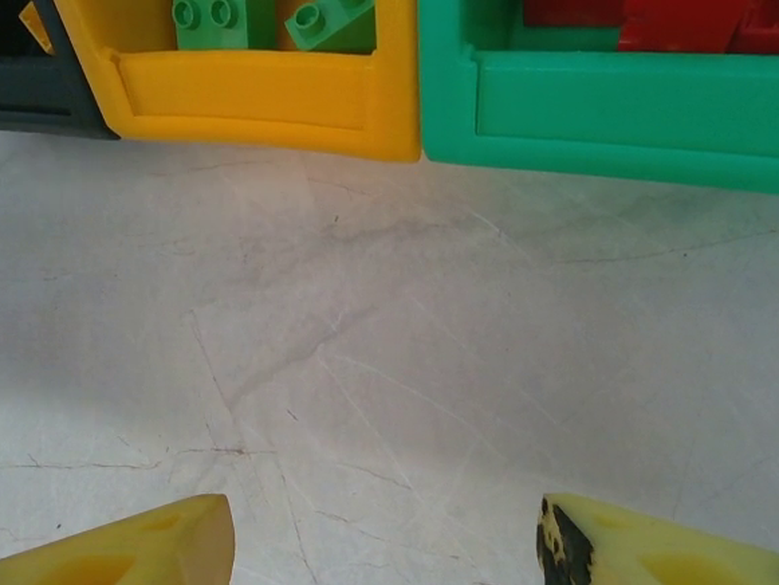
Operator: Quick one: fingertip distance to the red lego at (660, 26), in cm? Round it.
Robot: About 14 cm.
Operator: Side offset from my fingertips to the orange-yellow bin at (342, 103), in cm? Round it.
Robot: Close to 1 cm left.
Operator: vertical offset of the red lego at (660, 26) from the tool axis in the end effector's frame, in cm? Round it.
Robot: Move 8 cm up.
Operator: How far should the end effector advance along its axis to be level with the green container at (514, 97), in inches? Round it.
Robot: About 3 in along the axis.
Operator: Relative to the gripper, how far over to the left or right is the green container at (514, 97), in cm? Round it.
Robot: From here, 3 cm right.
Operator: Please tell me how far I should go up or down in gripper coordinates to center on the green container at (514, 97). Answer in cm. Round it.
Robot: It's 7 cm up.
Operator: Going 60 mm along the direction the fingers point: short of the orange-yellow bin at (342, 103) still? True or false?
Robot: true
